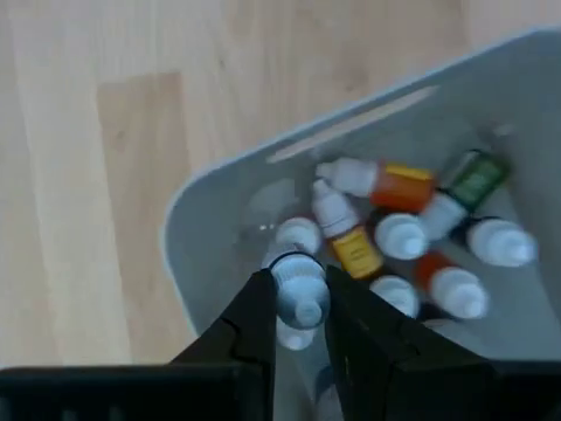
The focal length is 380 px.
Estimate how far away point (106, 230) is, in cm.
21.2
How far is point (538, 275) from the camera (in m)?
0.161
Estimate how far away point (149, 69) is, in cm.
20.1
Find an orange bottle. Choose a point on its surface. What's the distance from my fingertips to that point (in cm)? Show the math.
Where the fingertips would meet: at (295, 281), depth ≈ 11.0 cm
Orange bottle: at (399, 186), depth ≈ 14.7 cm
Forward = object depth - fingertip depth = 14.7 - 11.0 = 3.7 cm
Right of the fingertips ≈ 4.4 cm
Down from the fingertips ≈ -3.0 cm
Total distance = sqrt(forward^2 + right^2 + down^2) = sqrt(3.7^2 + 4.4^2 + (-3.0)^2) = 6.5 cm
